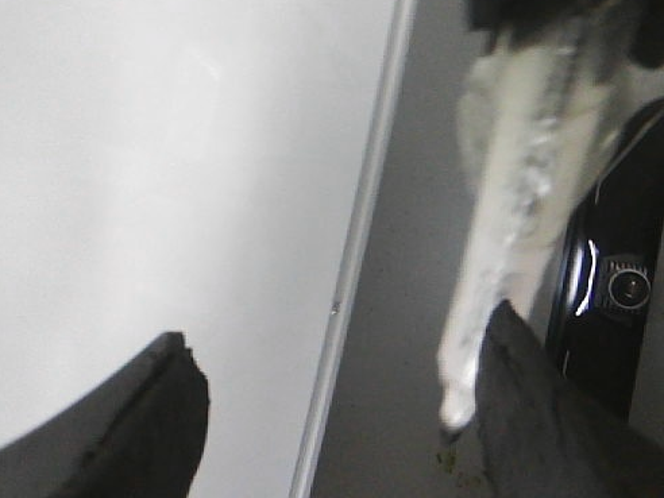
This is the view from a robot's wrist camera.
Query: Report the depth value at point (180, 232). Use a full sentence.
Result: Looking through the camera, point (180, 232) is about 32.6 cm away.
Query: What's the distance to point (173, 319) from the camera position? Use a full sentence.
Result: The distance between the lens and point (173, 319) is 33.3 cm.
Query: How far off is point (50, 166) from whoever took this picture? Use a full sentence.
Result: From the viewpoint of this photo, point (50, 166) is 27.8 cm away.
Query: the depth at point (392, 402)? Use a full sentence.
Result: In this image, the depth of point (392, 402) is roughly 110.0 cm.
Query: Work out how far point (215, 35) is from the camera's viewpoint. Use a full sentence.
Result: Point (215, 35) lies at roughly 31.8 cm from the camera.
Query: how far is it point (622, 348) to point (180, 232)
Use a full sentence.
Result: As the crow flies, point (622, 348) to point (180, 232) is 71.9 cm.
